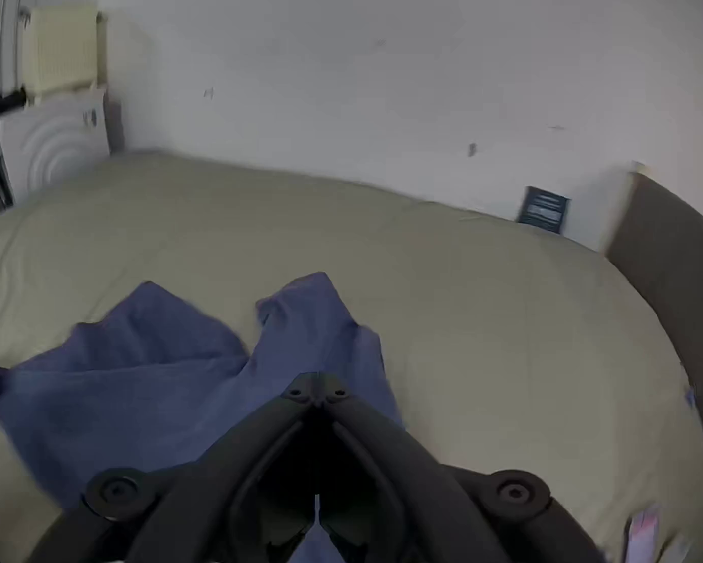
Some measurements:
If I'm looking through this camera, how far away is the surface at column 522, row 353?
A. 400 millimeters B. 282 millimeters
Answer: A
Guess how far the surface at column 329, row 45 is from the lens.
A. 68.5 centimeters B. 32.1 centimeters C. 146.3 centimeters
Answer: A
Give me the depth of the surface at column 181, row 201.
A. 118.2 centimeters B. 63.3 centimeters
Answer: B
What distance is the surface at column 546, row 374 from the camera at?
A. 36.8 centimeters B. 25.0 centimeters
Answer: A
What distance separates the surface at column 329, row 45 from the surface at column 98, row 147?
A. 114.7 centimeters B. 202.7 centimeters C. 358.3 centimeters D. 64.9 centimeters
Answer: A
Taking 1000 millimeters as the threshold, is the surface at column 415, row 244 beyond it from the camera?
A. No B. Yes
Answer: A
